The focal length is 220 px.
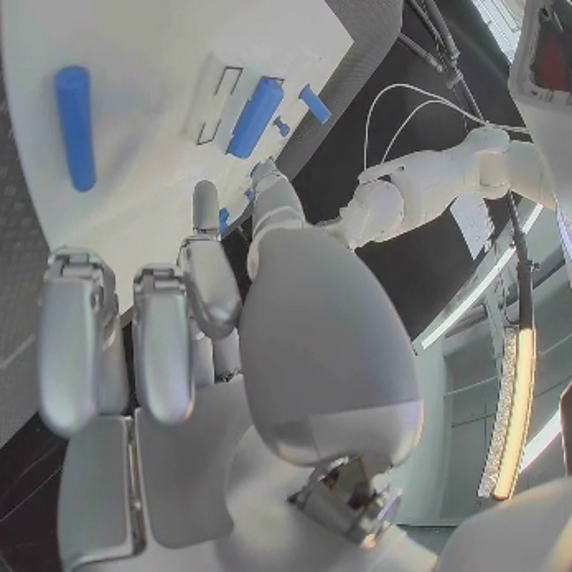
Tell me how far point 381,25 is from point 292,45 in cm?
29.3

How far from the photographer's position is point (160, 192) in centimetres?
16.6

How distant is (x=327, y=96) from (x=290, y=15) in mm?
279

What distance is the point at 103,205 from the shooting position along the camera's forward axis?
4.48 inches

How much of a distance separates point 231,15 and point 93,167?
0.102 meters

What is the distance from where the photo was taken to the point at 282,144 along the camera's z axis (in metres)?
0.354

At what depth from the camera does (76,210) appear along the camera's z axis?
0.094 meters

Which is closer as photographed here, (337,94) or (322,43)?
(322,43)

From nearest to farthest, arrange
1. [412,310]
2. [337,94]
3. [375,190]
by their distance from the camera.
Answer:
[375,190]
[337,94]
[412,310]

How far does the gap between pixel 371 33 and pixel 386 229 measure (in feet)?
0.916

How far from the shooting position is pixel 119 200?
12.6 cm

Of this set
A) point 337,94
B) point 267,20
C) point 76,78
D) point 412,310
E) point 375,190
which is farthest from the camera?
point 412,310

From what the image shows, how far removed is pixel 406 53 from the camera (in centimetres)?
50.1

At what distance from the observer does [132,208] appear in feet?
0.481

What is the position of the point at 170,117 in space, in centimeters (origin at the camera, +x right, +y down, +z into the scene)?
(-7.2, -8.5, 11.2)

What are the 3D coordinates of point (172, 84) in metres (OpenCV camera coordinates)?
(-0.062, -0.091, 0.093)

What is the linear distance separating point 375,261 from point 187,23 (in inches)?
44.91

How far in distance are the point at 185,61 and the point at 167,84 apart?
0.015 m

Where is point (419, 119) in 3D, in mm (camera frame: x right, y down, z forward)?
(486, -438, 624)

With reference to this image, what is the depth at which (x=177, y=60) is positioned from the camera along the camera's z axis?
0.083 m

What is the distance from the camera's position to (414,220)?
1.126 feet

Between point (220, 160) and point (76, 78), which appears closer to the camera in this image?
point (76, 78)
